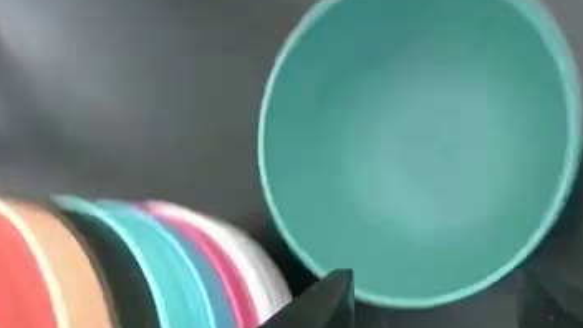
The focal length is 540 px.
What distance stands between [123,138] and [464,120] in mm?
270

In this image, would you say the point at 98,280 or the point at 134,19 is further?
the point at 134,19

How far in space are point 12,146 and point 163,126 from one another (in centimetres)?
17.9

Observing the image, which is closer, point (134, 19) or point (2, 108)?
point (134, 19)

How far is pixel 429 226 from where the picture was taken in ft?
0.929

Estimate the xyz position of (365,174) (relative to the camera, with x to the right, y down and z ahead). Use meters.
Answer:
(0.043, 0.006, 0.301)

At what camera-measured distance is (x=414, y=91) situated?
29.2cm

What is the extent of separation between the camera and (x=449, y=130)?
0.940ft

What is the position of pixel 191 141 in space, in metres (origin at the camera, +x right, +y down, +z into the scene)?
(-0.069, -0.015, 0.400)

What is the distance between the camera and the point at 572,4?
261 millimetres

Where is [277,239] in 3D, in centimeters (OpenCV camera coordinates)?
(-0.8, 4.9, 35.1)

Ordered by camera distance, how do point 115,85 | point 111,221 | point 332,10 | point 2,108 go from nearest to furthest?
1. point 111,221
2. point 332,10
3. point 115,85
4. point 2,108

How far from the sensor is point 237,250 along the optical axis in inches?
10.76

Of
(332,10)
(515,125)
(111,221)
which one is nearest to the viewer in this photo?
(111,221)

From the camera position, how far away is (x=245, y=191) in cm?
36.9

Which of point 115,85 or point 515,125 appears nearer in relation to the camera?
point 515,125

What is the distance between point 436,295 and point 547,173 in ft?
0.271

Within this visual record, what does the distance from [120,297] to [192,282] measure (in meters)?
0.036

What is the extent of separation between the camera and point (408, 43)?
0.290 m

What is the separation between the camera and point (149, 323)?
207 millimetres

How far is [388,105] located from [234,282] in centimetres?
12.8

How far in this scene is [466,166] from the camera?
282 mm

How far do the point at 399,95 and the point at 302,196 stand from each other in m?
0.078
